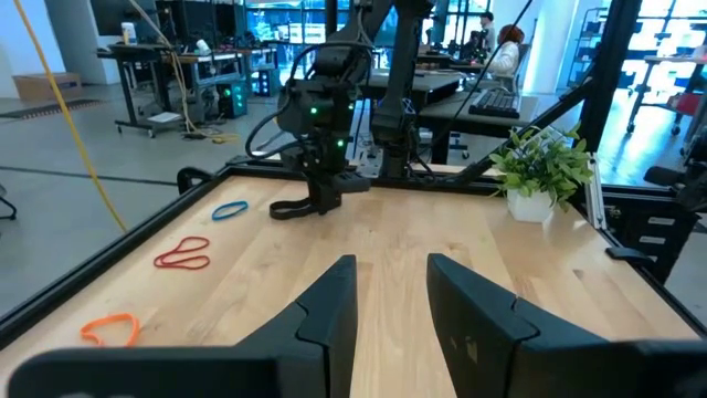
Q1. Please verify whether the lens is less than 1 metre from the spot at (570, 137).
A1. yes

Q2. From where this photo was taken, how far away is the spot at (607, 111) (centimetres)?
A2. 62.8 centimetres

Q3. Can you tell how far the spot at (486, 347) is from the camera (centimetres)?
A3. 6.8 centimetres

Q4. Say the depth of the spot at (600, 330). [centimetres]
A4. 39.8 centimetres

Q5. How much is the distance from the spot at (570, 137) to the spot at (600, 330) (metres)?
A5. 0.335 metres

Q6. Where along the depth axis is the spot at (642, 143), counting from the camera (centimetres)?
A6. 394.0 centimetres

